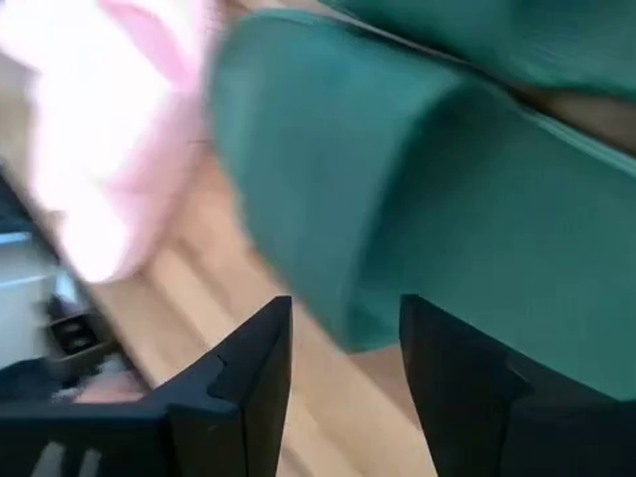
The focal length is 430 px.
The distance from the gripper fingertips to the green slides located at x=473, y=160 is what? No need to be exact. Reply in plain English.
The gap is 8 cm.
